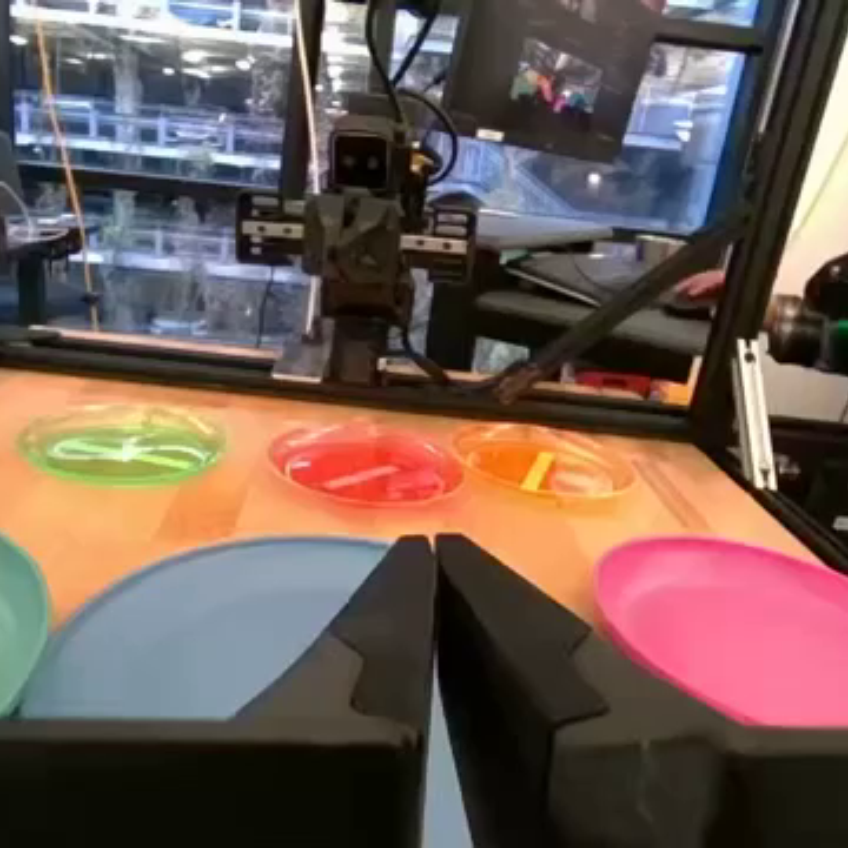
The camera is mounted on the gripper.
How much must you move, and which ways, to put your fingers on the blue plate at (184, 639)?
1: 4 inches to the right, 7 inches up and 9 inches forward
2: 4 inches to the right, 7 inches down and 9 inches forward
3: 4 inches to the left, 7 inches up and 9 inches forward
4: 4 inches to the left, 7 inches down and 9 inches forward
4
